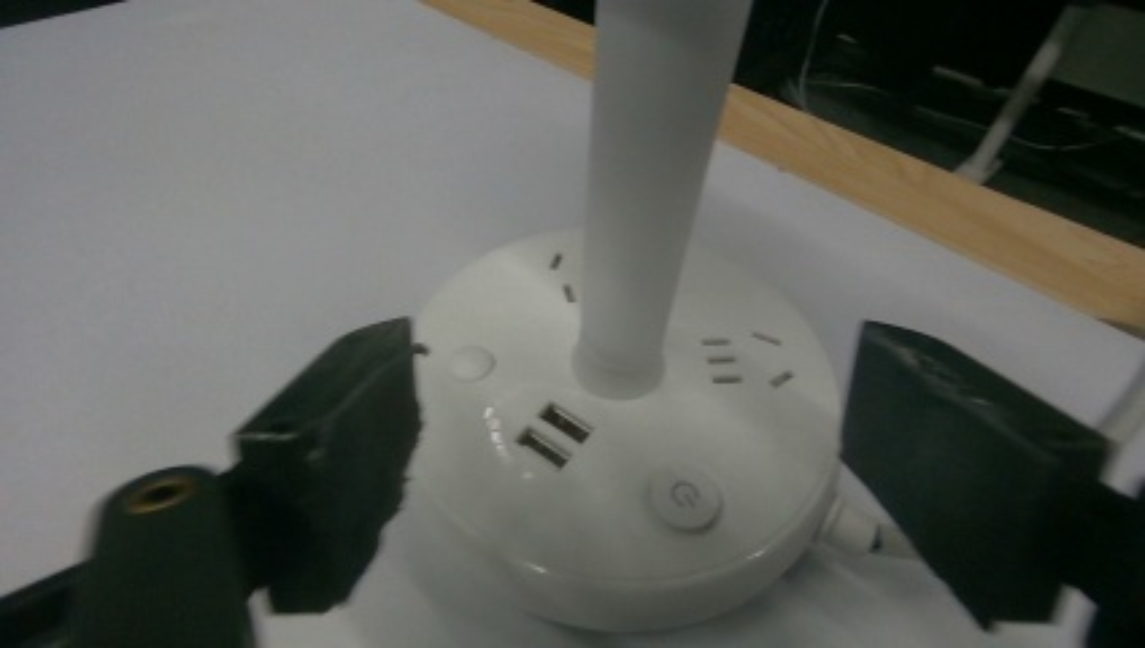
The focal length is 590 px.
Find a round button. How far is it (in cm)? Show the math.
Pixel: (684, 498)
Endpoints: (652, 499), (719, 499)
Span in pixels = 719 - 652 = 67 px
Real span ~ 1.5 cm
Distance = focal length * real span / span in pixels = 590 * 1.5 / 67 = 13.2 cm
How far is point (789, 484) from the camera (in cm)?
13.2
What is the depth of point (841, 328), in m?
0.206
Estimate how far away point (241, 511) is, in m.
0.067
